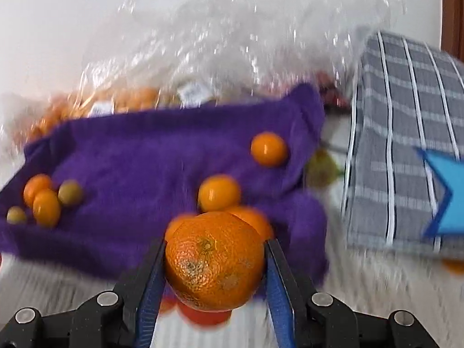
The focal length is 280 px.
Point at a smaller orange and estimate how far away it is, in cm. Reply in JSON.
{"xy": [268, 149], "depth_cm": 25.9}
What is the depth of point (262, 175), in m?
0.260
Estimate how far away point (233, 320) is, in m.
0.164
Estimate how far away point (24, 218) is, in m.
0.253
